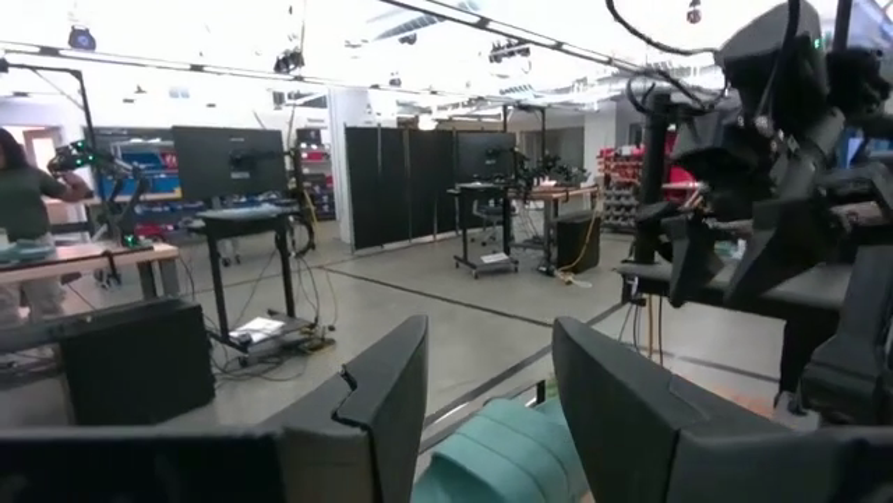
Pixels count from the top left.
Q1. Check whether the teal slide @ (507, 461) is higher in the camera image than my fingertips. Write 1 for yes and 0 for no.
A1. 0

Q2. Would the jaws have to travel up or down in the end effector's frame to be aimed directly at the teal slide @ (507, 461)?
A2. down

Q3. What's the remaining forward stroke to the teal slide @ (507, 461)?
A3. ~7 inches

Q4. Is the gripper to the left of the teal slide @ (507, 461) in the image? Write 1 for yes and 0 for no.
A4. 1

